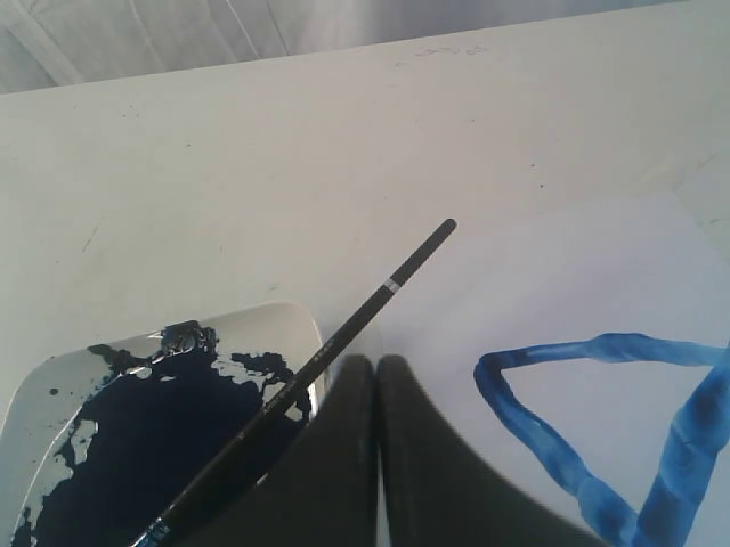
Question: The point at (207, 267) is how far from the camera (cm)? Format: JSON
Answer: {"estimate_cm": 47.1}

Question: Taking 10 centimeters as the threshold, is the triangle at pixel (536, 427) beyond it from the camera? Format: JSON
Answer: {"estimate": true}

Question: So which is further, the brush at pixel (343, 336) or the point at (347, 197)? Format: JSON
Answer: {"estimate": "point at (347, 197)"}

Question: Looking at this photo, what's the depth of the point at (696, 267) (cm)? Format: JSON
Answer: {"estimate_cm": 33.9}

Question: What's the camera depth reading for the point at (398, 109) (cm)? Format: JSON
Answer: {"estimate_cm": 52.4}

